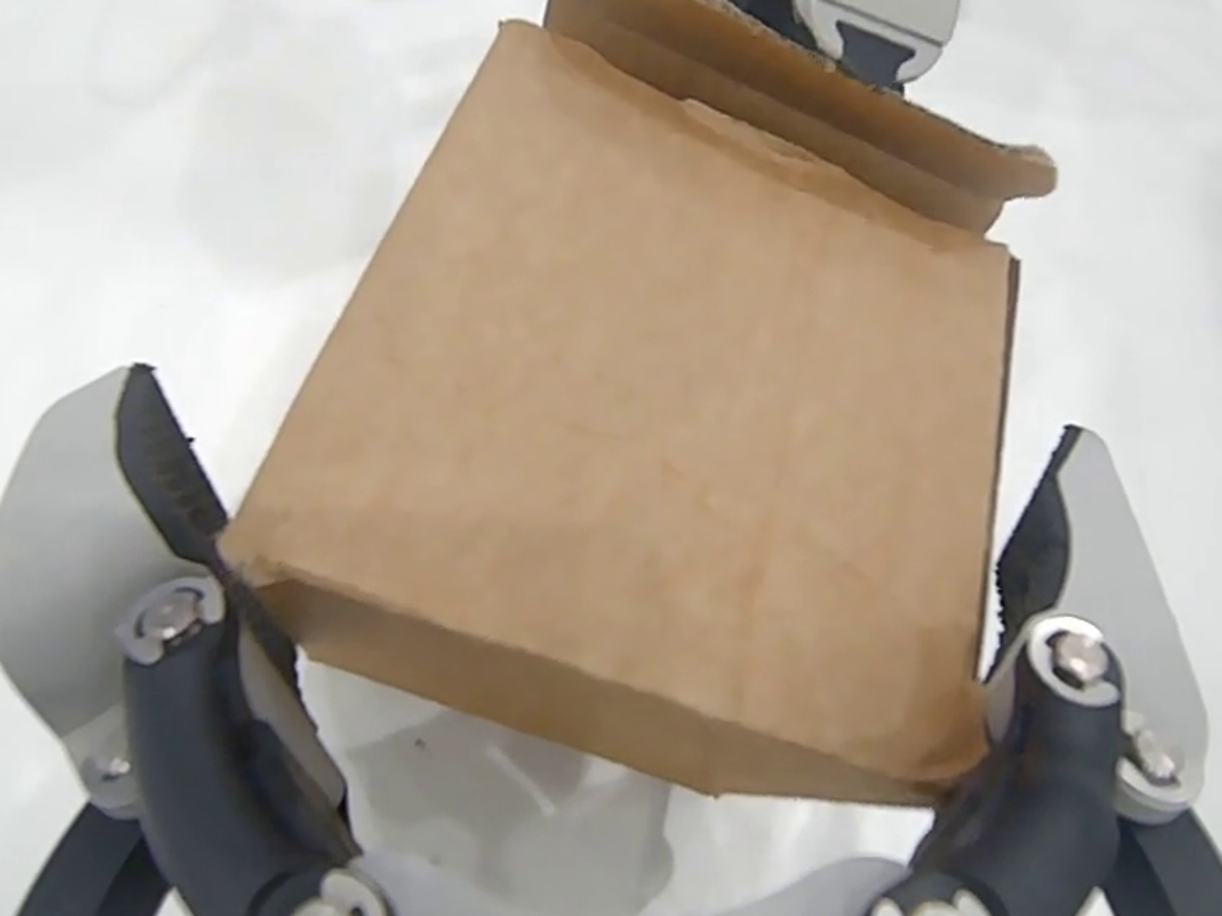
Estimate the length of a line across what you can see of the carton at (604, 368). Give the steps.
Real size ≈ 8.2 cm
Edges: (375, 254), (990, 560)
Size in the image = sqrt((990 - 375)^2 + (560 - 254)^2) = 687 px
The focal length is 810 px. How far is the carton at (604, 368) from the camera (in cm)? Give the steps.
Depth = focal length * real size / size in the image = 810 * 8.2 / 687 = 9.7 cm
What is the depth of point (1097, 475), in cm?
10.5
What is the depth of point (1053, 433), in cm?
21.6
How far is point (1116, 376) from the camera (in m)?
0.231
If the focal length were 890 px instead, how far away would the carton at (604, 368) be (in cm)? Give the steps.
Depth = focal length * real size / size in the image = 890 * 8.2 / 687 = 10.6 cm
